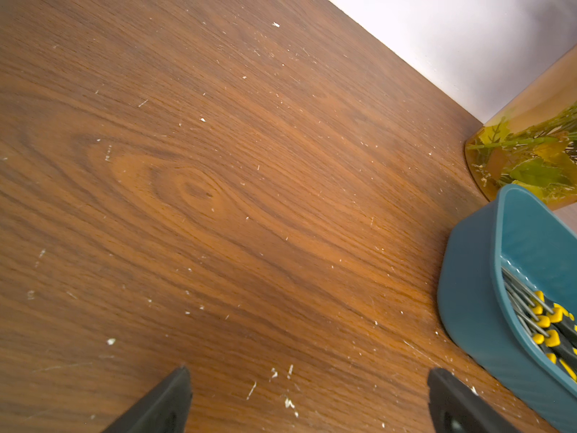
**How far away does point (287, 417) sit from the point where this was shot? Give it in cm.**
Estimated at 13.6 cm.

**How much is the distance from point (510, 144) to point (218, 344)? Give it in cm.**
Roughly 39.6 cm.

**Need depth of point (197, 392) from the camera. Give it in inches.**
About 5.1 in.

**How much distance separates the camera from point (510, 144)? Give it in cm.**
Close to 30.0 cm.

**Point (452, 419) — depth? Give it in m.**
0.070 m.

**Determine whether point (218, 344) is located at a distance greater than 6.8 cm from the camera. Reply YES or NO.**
YES.

